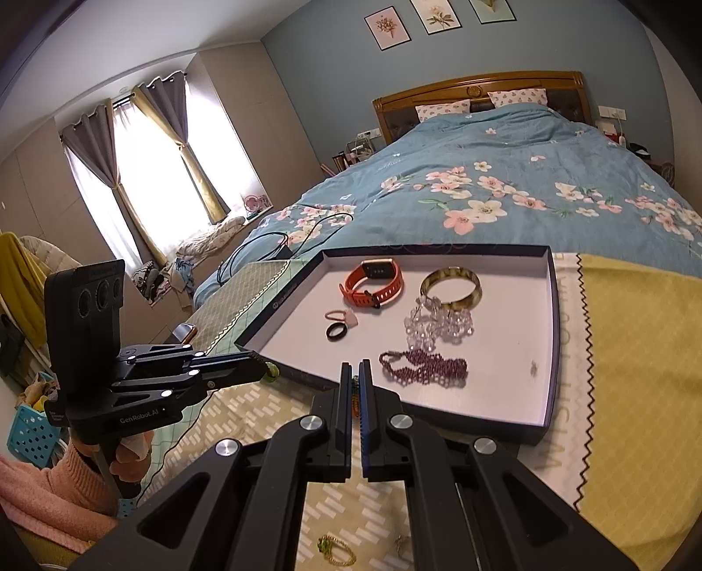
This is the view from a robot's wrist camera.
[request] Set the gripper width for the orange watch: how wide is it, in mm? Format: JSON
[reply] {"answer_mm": 69}
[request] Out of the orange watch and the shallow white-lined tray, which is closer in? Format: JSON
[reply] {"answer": "shallow white-lined tray"}
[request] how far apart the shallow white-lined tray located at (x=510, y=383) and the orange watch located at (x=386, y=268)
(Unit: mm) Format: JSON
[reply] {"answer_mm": 189}
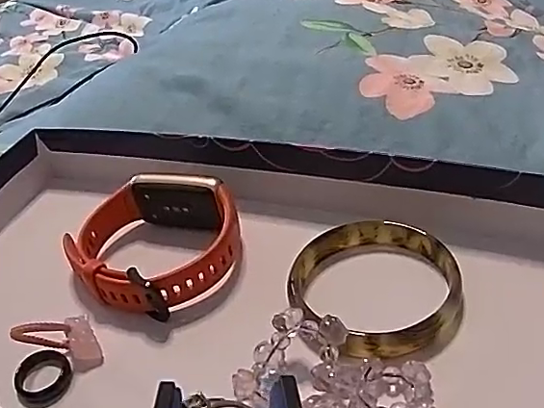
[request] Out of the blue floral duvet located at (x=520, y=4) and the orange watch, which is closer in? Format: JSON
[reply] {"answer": "orange watch"}
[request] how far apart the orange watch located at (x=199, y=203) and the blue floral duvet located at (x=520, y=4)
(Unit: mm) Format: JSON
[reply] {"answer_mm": 589}
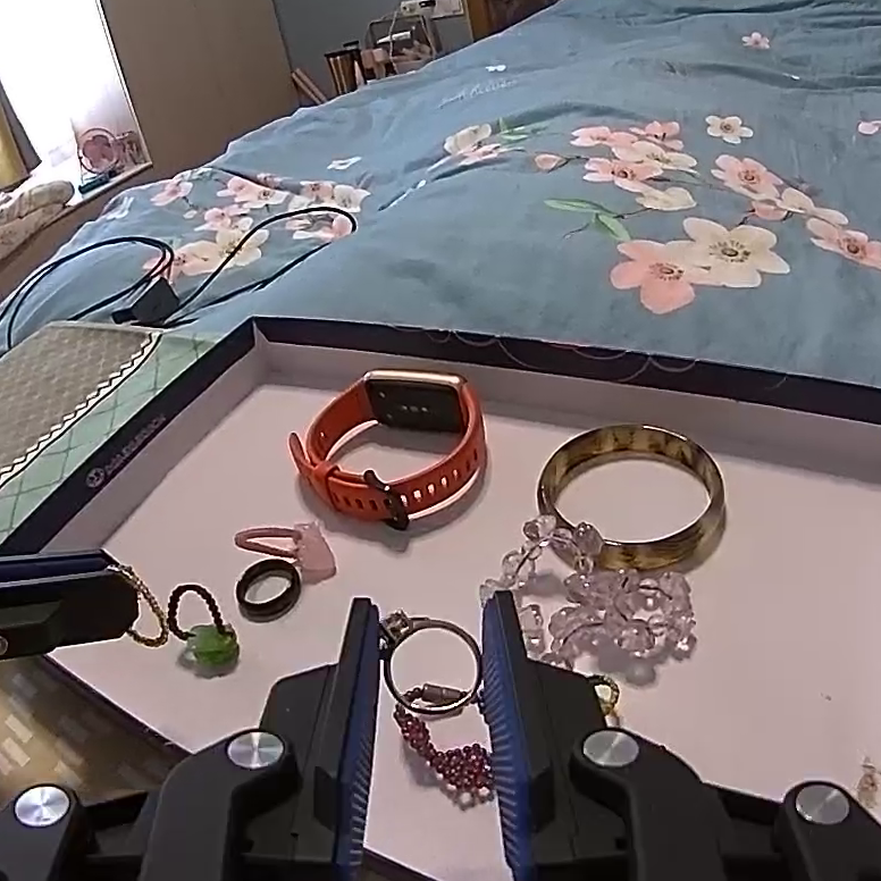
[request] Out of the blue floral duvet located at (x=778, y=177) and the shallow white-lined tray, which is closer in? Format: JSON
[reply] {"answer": "shallow white-lined tray"}
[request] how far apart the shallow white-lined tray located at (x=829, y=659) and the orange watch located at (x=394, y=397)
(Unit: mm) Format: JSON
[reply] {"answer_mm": 181}
